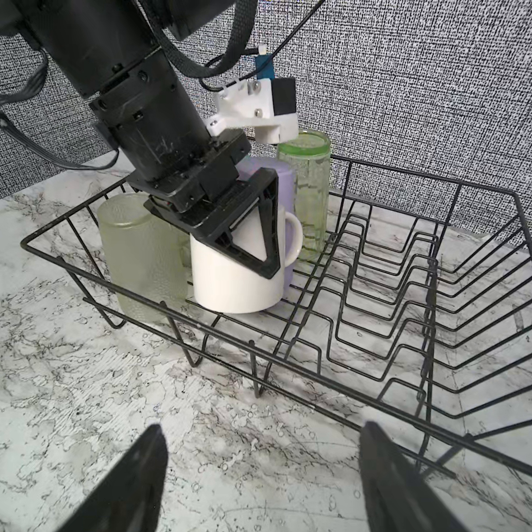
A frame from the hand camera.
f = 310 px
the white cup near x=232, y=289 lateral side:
left
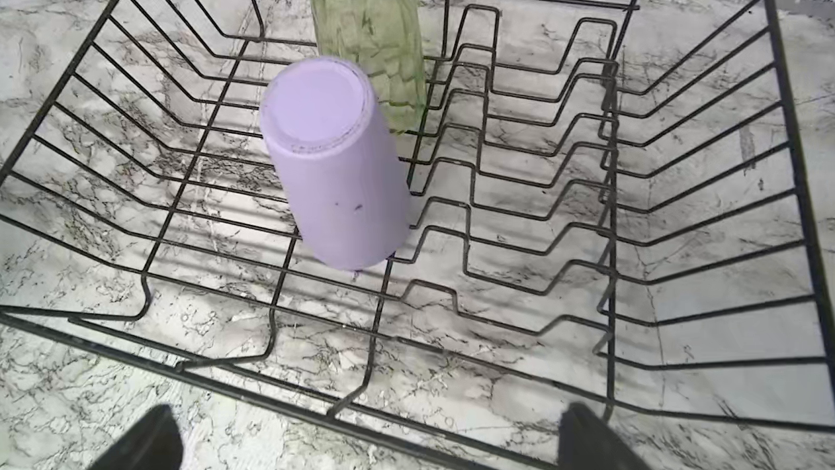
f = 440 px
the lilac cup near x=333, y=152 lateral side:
left
